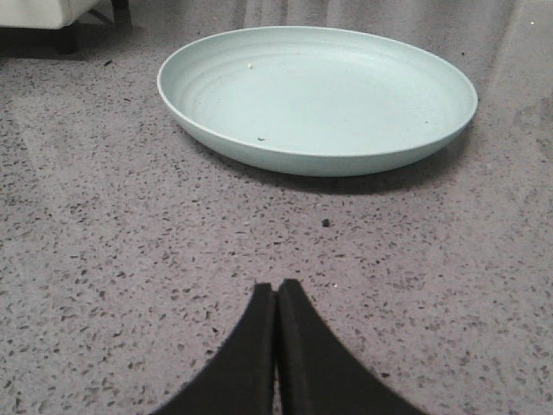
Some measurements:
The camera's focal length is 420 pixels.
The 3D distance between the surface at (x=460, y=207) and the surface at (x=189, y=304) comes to 144 millimeters.
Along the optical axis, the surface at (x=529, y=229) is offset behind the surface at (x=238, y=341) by 126 millimeters.
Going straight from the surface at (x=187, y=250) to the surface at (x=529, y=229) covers 164 millimeters.
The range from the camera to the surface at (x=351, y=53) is 351 millimeters.
